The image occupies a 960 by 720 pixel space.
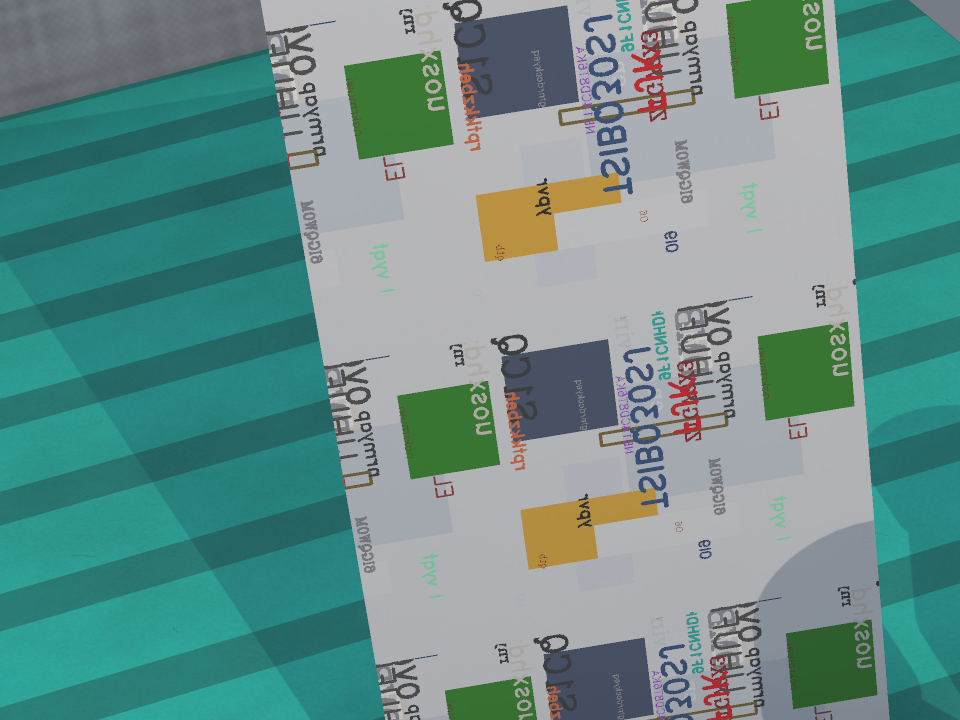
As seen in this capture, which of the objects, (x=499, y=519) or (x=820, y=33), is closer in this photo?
(x=820, y=33)

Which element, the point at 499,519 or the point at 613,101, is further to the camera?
the point at 499,519

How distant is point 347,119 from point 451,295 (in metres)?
0.038

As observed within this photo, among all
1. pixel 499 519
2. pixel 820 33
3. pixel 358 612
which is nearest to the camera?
pixel 820 33

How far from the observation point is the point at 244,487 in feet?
2.432

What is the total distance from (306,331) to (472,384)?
9.32 inches

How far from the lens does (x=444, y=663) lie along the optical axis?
594 millimetres

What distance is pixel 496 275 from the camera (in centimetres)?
55.6

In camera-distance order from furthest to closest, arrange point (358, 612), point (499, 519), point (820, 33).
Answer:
point (358, 612) → point (499, 519) → point (820, 33)

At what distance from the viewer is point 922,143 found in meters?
0.843

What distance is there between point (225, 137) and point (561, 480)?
34.0cm

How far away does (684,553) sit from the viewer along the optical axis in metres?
0.588

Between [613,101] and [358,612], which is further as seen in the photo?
[358,612]

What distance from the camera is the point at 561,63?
538mm

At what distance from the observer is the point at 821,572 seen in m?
0.594

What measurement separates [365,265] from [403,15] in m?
0.046

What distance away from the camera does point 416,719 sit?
23.62 inches

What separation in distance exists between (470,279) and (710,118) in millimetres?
49

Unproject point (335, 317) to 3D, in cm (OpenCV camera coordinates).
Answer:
(-2.4, -0.7, 55.7)

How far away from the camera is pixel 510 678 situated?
0.598 metres

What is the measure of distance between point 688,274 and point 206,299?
0.279 meters

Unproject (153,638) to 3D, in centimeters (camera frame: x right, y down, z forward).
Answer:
(-6.9, 5.9, 69.4)

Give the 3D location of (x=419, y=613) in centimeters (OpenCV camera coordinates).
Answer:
(-1.1, 4.5, 58.8)
